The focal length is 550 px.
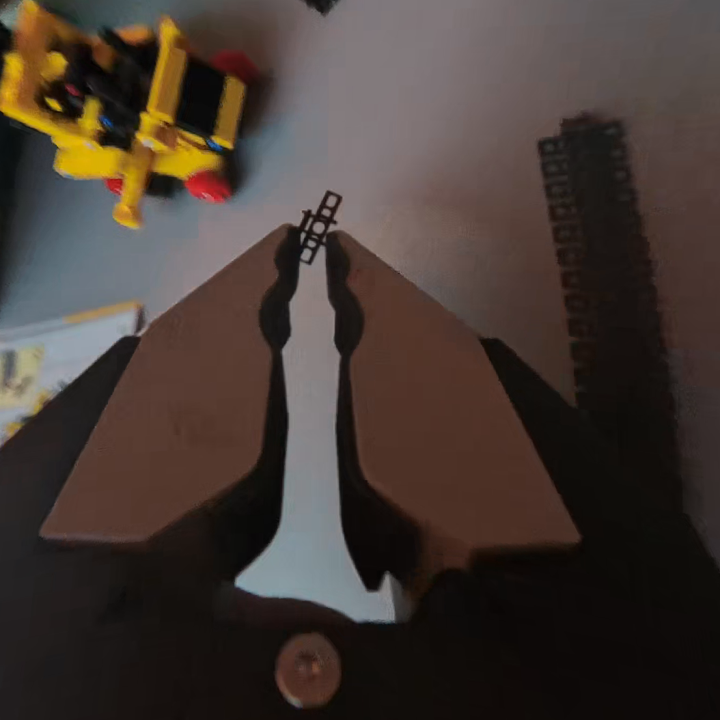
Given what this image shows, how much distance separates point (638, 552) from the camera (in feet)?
0.229

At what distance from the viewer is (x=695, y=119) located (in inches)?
5.59

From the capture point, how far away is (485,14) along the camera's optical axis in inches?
6.57

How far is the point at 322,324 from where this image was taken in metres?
0.186

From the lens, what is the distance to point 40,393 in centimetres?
23.5

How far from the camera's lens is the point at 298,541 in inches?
7.29

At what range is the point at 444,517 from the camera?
0.071m

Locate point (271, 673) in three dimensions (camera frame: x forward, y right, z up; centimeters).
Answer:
(5.4, -0.9, -2.8)

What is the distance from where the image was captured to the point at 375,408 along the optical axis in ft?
0.275

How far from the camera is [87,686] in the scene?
51 mm
